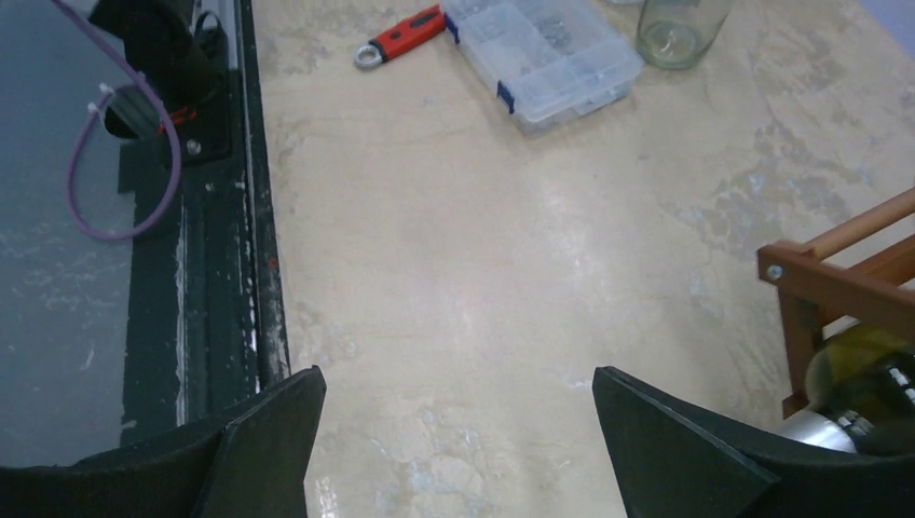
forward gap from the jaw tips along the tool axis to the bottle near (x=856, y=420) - 2.1 cm
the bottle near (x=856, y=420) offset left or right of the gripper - right 17.9 cm
